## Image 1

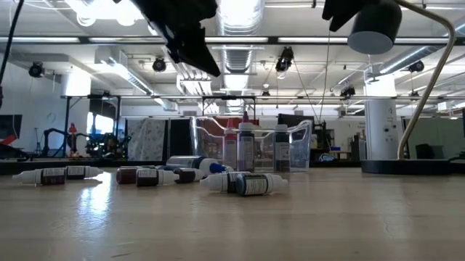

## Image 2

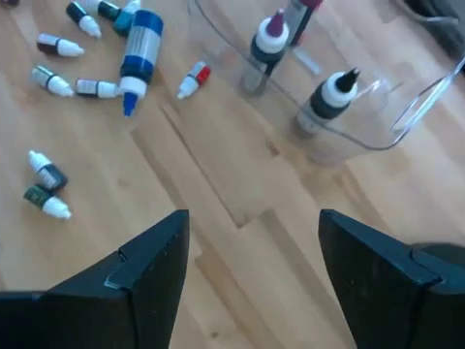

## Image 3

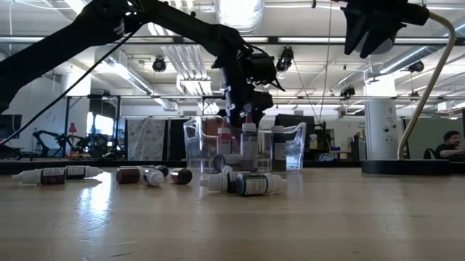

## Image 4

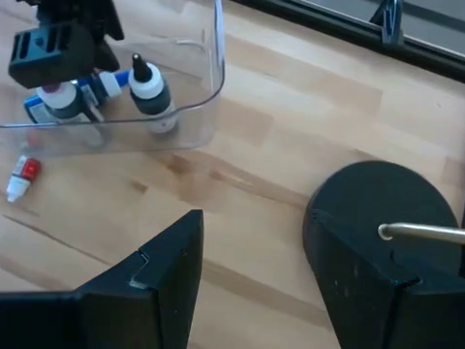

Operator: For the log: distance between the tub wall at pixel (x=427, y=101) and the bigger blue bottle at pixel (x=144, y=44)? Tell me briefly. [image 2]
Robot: They're about 349 millimeters apart.
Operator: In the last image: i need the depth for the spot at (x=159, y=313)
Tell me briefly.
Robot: I'd estimate 59 millimeters.
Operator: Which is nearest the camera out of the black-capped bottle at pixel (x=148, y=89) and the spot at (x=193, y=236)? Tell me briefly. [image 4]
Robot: Closer: the spot at (x=193, y=236)
